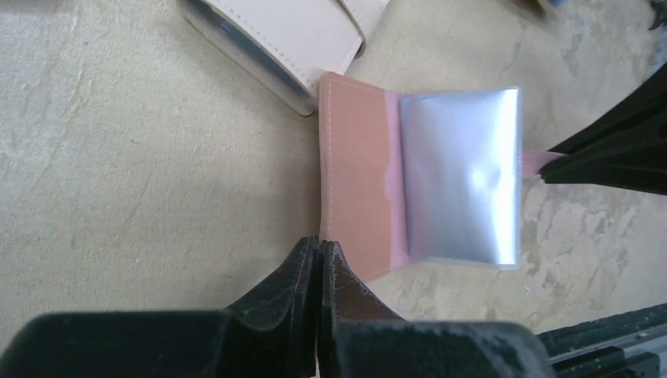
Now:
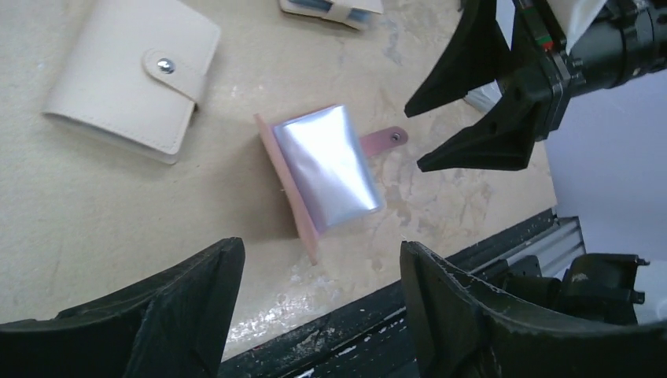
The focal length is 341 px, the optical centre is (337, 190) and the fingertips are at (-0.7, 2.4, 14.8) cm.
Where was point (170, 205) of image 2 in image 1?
[287, 169]
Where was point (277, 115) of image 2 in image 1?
[433, 90]
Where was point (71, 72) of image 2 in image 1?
out of view
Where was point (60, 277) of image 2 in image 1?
[134, 225]
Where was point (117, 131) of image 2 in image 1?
[265, 46]
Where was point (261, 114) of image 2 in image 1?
[417, 85]
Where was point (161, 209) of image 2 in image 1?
[276, 171]
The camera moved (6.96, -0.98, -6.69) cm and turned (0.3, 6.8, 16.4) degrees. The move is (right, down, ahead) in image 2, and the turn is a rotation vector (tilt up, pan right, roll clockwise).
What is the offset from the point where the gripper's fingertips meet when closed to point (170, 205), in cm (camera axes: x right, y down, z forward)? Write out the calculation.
In image 1: (287, 169)
Lens distortion: small
With the camera's turn undone = (287, 169) rotated by (-0.3, -6.8, -16.4) degrees = (242, 191)
Shift in x = 242 − 170 = 72 px
Pixels from centre = 242 − 337 = -95 px
Depth = (focal length × move right − pixels from centre × move ahead) ÷ shift = (341 × 6.96 − (-95) × (-6.69)) ÷ 72 = (2373.36 − 635.55) ÷ 72 = 1737.81 ÷ 72 = 24.1 cm
Right of the camera ≈ -11.9 cm
Down from the camera ≈ 1.0 cm
From the fingertips = (right, down, depth) − fingertips = (-11.9, 1.0, 24.1) − (-0.7, 2.4, 14.8) = (-11.2, -1.4, 9.3) cm
Between the fingers? no
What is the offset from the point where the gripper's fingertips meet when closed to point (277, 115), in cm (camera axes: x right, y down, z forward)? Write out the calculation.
In image 1: (433, 90)
Lens distortion: small
With the camera's turn undone = (433, 90) rotated by (-0.3, -6.8, -16.4) degrees = (360, 77)
Shift in x = 360 − 277 = 83 px
Pixels from centre = 360 − 337 = 23 px
Depth = (focal length × move right − pixels from centre × move ahead) ÷ shift = (341 × 6.96 − 23 × (-6.69)) ÷ 83 = (2373.36 − (-153.87)) ÷ 83 = 2527.23 ÷ 83 = 30.4 cm
Right of the camera = (x − centre x) × depth ÷ focal length = (277 − 337) × 30.4 ÷ 341 = -5.3 cm
Down from the camera = (y − centre y) × depth ÷ focal length = (115 − 190) × 30.4 ÷ 341 = -6.7 cm
From the fingertips = (right, down, depth) − fingertips = (-5.3, -6.7, 30.4) − (-0.7, 2.4, 14.8) = (-4.6, -9.1, 15.6) cm
Between the fingers? no
